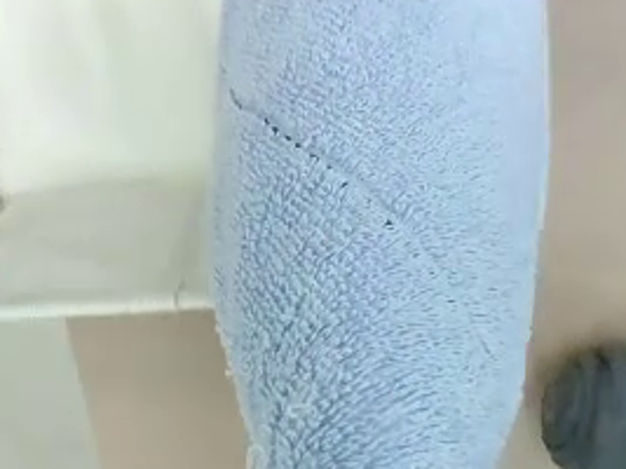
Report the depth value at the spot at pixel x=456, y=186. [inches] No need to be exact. 5
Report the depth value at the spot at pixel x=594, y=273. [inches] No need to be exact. 18
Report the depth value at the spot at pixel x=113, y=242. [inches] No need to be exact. 14
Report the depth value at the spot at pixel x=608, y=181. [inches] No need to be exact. 17
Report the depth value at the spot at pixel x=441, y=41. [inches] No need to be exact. 5
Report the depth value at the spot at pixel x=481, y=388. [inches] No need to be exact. 5
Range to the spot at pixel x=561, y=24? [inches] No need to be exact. 16
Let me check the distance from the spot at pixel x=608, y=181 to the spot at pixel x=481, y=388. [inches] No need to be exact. 14
